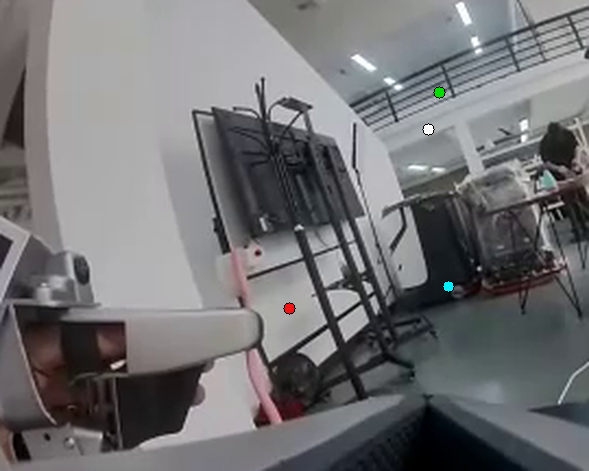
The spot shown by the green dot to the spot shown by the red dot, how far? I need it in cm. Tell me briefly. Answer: Straight line: 500cm.
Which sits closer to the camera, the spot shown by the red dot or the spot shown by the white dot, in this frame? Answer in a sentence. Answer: That's the spot shown by the red dot.
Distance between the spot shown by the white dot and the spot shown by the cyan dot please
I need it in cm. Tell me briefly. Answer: 340cm or so.
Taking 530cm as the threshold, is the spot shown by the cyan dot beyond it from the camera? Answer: no
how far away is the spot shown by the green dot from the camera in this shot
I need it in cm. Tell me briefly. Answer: Estimated at 513cm.
